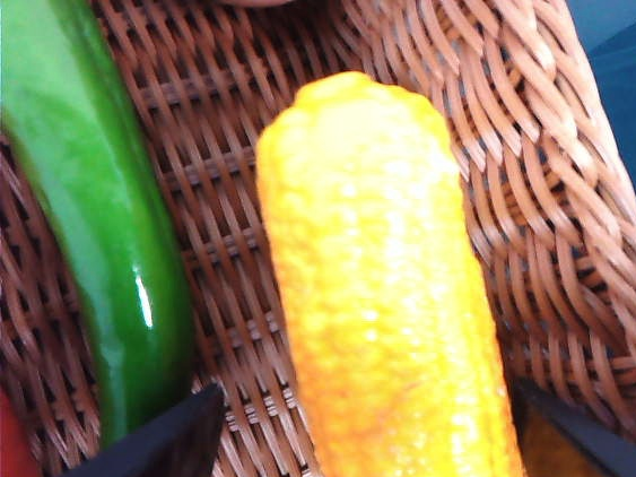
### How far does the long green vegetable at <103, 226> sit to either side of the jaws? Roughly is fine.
Something like 6 cm to the left.

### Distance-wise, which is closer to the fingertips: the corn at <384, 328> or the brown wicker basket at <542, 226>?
The corn is the nearer one.

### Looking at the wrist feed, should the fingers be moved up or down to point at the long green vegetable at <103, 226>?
It has to go up to point at the long green vegetable at <103, 226>.

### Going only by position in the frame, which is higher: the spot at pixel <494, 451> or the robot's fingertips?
In the frame, the robot's fingertips appear higher than the spot at pixel <494, 451>.

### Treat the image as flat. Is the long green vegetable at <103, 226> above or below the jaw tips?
In the image, the long green vegetable at <103, 226> is above the jaw tips.

